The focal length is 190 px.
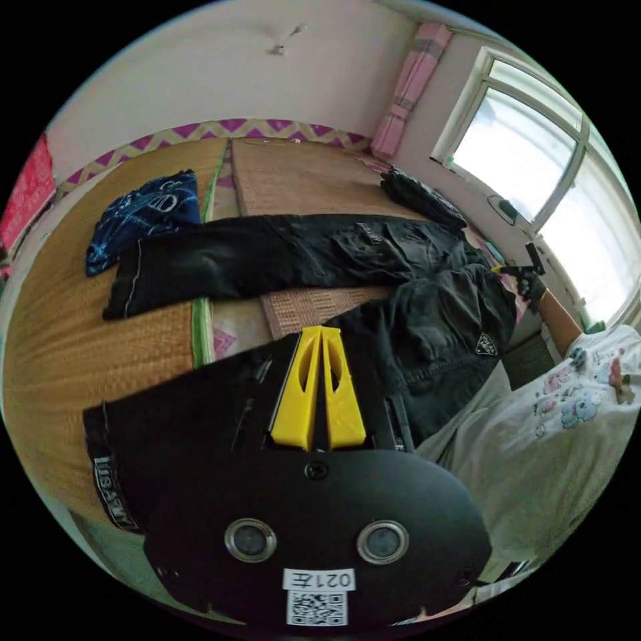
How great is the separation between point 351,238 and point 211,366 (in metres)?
0.384

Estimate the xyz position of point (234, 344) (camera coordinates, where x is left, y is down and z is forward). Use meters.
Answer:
(0.120, 0.025, 0.239)

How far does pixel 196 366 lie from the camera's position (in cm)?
18.9

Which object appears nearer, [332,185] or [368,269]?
[368,269]

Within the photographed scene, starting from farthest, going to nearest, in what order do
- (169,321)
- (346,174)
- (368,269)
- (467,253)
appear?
(346,174) > (467,253) > (368,269) > (169,321)

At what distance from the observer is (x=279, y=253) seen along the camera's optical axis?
0.315 m

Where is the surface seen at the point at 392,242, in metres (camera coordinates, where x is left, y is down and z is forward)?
(-0.183, -0.218, 0.450)

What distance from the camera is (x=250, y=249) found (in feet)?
0.994

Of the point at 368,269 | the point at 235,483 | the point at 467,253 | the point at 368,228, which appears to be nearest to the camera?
the point at 235,483

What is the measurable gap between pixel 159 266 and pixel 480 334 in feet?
2.201

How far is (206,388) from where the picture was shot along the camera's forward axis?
172mm

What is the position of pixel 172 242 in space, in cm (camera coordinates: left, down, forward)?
(26.3, -14.6, 24.8)

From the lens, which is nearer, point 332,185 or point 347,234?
point 347,234

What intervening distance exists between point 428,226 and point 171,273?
786mm

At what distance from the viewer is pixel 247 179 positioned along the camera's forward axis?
48.4 centimetres

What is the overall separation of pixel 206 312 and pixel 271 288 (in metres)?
0.102

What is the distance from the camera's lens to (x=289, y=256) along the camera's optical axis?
315mm

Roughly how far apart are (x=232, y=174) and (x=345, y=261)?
23.54 inches

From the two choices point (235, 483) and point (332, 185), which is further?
point (332, 185)

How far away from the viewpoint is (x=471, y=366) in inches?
12.23

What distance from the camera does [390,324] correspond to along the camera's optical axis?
0.950 feet

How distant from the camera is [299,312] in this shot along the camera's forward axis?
10.88 inches

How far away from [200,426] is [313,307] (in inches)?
8.53
